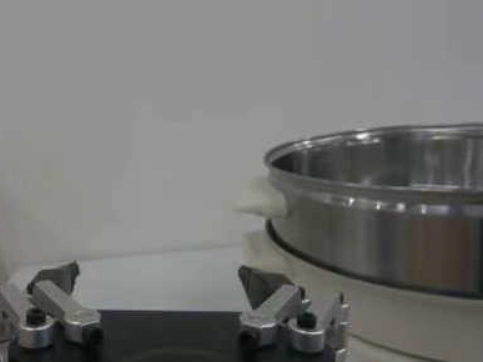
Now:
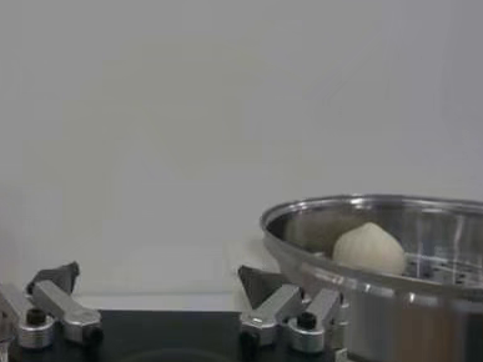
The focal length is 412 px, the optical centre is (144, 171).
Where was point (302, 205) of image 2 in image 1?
[307, 143]
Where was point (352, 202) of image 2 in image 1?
[358, 138]
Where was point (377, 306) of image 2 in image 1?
[388, 224]
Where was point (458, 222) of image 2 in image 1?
[469, 147]
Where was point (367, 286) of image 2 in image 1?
[378, 204]
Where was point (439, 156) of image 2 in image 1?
[447, 89]
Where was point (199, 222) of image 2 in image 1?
[204, 177]
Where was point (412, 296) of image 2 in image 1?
[423, 207]
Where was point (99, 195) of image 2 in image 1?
[102, 158]
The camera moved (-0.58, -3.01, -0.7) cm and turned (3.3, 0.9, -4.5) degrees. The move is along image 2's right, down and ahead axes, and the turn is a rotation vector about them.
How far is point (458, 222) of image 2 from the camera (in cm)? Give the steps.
Same point in image 1: (469, 147)
Lens distortion: small
With the camera's turn undone = (469, 147) rotated by (-3.3, -0.9, 4.5) degrees = (459, 196)
Disparity in y = 196 - 222 = -26 px
Pixels from centre = 196 - 171 = 25 px
Depth = (focal length * move down - pixels from centre * move ahead) / disparity = (412 * (-3.01) - 25 * (-0.7)) / (-26) = (-1240.12 - (-17.5)) / (-26) = -1222.62 / (-26) = 47.0 cm
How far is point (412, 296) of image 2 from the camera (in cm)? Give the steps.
Same point in image 1: (423, 207)
Lens distortion: small
With the camera's turn undone = (423, 207) rotated by (-3.3, -0.9, 4.5) degrees = (411, 252)
Disparity in y = 252 - 296 = -44 px
Pixels from centre = 252 - 171 = 81 px
Depth = (focal length * move down - pixels from centre * move ahead) / disparity = (412 * (-3.01) - 81 * (-0.7)) / (-44) = (-1240.12 - (-56.7)) / (-44) = -1183.42 / (-44) = 26.9 cm
